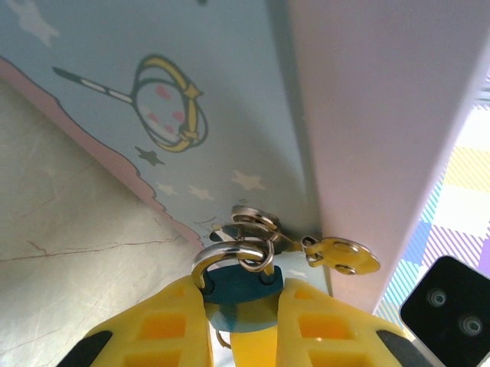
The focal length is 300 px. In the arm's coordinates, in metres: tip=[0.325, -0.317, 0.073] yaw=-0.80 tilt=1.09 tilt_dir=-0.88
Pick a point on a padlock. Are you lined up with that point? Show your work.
Padlock: at (240, 297)
Where the gripper would land if lowered vertically: (124, 246)
Error right in the image ≈ -0.006 m, after correcting for the viewing angle (in raw pixels, the point is right of the landing spot)
Error up in the image ≈ 0.009 m, after correcting for the viewing angle (in raw pixels, the point is below the landing spot)
Image right, in the arm's axes = (cos(yaw), sin(yaw)) = (cos(-0.80), sin(-0.80)) = (0.697, -0.717)
Image up, in the arm's axes = (-sin(yaw), cos(yaw)) = (0.717, 0.697)
Move = error right · image right + error up · image up = -0.006 · (0.697, -0.717) + 0.009 · (0.717, 0.697) = (0.002, 0.011) m
Target = tip + move = (0.325, -0.317) + (0.002, 0.011) = (0.327, -0.306) m
Length of the move = √(0.002² + 0.011²) = 0.011 m
Lined up (within 0.02 m)? 0.011 < 0.02, so yes
